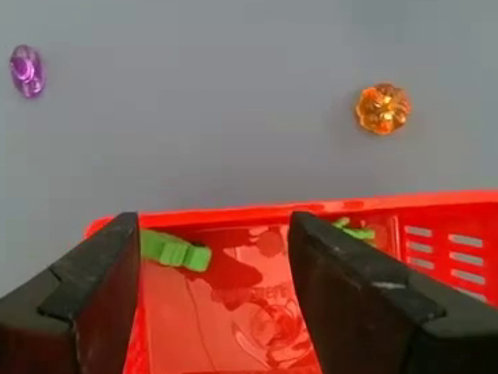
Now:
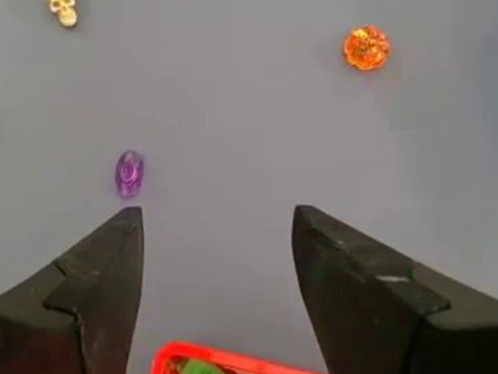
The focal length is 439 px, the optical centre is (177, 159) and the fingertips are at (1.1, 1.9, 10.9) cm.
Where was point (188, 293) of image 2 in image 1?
[129, 172]
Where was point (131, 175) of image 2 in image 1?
[26, 71]
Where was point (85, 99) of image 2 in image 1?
out of view
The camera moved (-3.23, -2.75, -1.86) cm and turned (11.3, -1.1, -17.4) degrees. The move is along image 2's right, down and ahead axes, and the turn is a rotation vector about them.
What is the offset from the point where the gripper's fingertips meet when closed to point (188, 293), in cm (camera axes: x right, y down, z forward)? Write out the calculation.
In image 1: (129, 172)
Lens distortion: small
Corrected for the turn = (129, 172) rotated by (-11.3, 1.1, 17.4) degrees = (121, 245)
Shift in x = 121 − 188 = -67 px
Pixels from centre = 121 − 177 = -56 px
Depth = (focal length × move right − pixels from centre × move ahead) / shift = (439 × (-3.23) − (-56) × (-1.86)) / (-67) = (-1417.97 − 104.16) / (-67) = -1522.13 / (-67) = 22.7 cm
Right of the camera = (x − centre x) × depth / focal length = (188 − 177) × 22.7 / 439 = 0.6 cm
Down from the camera = (y − centre y) × depth / focal length = (293 − 159) × 22.7 / 439 = 6.9 cm
Offset = (right, down, depth) − fingertips = (0.6, 6.9, 22.7) − (1.1, 1.9, 10.9) = (-0.5, 5.0, 11.8) cm
Between the fingers? no
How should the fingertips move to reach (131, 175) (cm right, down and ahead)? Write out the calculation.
In image 1: (26, 71)
Lens distortion: small
Corrected for the turn = (26, 71) rotated by (-11.3, 1.1, 17.4) degrees = (59, 119)
Shift in x = 59 − 131 = -72 px
Pixels from centre = 59 − 177 = -118 px
Depth = (focal length × move right − pixels from centre × move ahead) / shift = (439 × (-3.23) − (-118) × (-1.86)) / (-72) = (-1417.97 − 219.48) / (-72) = -1637.45 / (-72) = 22.7 cm
Right of the camera = (x − centre x) × depth / focal length = (131 − 177) × 22.7 / 439 = -2.4 cm
Down from the camera = (y − centre y) × depth / focal length = (175 − 159) × 22.7 / 439 = 0.8 cm
Offset = (right, down, depth) − fingertips = (-2.4, 0.8, 22.7) − (1.1, 1.9, 10.9) = (-3.5, -1.1, 11.8) cm
Between the fingers? no
